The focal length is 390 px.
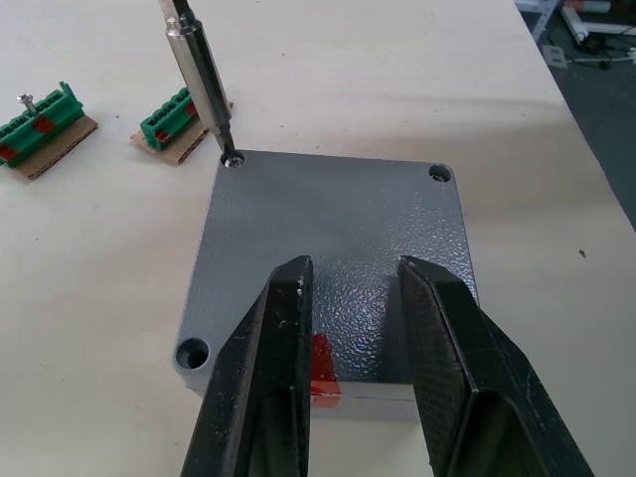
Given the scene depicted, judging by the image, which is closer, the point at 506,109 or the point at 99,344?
the point at 99,344

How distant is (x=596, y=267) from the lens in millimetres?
169

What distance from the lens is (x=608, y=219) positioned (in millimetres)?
185

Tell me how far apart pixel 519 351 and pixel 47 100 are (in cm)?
21.8

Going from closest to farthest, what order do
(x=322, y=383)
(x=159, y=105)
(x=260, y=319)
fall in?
(x=260, y=319), (x=322, y=383), (x=159, y=105)

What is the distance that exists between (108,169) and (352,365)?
0.154 metres

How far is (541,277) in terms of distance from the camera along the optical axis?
0.536 feet

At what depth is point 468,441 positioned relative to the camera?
0.206ft

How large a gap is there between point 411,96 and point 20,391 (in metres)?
0.225

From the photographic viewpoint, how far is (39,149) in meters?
0.183

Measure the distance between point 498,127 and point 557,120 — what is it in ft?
0.132

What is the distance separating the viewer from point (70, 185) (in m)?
0.178

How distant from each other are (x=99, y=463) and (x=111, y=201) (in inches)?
4.16

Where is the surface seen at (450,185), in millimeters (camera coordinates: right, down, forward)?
(44, -17, 127)

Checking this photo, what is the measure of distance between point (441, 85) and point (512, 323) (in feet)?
0.493

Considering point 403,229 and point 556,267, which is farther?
point 556,267

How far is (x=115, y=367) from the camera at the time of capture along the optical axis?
0.133 meters

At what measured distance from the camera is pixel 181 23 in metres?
0.099

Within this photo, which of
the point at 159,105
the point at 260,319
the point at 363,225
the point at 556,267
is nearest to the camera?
the point at 260,319

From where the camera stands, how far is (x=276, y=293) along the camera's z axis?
0.247 feet

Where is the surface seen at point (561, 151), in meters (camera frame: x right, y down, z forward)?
(0.133, -0.047, 0.210)

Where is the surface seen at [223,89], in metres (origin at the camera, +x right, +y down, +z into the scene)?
(-0.029, -0.045, 0.119)

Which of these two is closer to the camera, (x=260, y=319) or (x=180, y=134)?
(x=260, y=319)
